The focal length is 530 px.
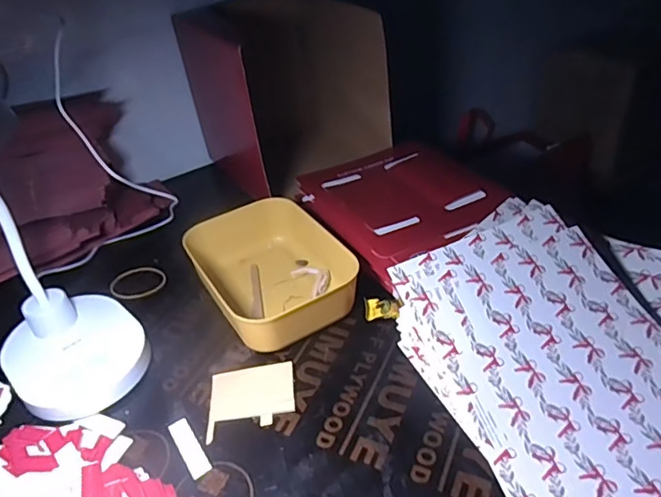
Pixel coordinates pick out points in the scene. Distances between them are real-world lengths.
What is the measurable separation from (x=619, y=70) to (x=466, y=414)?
3.392ft

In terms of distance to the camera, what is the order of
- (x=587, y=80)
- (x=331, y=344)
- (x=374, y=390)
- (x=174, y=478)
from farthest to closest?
(x=587, y=80) → (x=331, y=344) → (x=374, y=390) → (x=174, y=478)

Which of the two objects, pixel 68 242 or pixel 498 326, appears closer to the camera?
pixel 498 326

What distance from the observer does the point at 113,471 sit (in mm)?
428

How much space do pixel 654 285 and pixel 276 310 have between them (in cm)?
36.4

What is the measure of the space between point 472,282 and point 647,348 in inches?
5.68

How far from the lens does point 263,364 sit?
0.512 meters

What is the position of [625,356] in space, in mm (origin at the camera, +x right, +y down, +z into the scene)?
(234, 86, 413)

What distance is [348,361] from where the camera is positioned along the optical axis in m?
0.509

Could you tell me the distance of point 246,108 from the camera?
2.614 ft

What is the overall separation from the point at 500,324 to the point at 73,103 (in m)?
0.541

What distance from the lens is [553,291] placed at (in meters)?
0.456

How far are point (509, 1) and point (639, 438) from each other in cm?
108.6

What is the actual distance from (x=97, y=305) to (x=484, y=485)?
424mm

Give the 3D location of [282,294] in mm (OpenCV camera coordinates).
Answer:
(-53, 52, 585)

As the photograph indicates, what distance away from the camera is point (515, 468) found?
382 millimetres

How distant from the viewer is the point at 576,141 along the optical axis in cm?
123.2

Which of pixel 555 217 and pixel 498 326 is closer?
pixel 498 326

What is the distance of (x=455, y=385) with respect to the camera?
0.421 meters

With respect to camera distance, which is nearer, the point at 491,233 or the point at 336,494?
the point at 336,494

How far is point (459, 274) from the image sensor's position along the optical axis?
1.538 feet

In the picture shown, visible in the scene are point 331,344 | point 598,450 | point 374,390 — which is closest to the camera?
point 598,450

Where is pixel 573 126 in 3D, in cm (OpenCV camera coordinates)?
(57.4, -28.9, 122.5)
